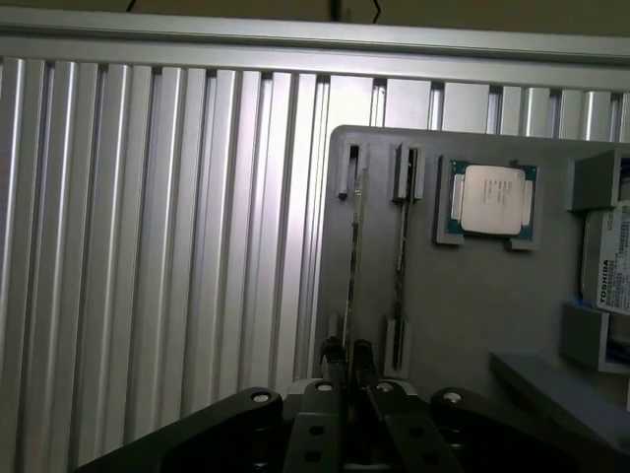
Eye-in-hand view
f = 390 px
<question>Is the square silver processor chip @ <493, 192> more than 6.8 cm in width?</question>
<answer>no</answer>
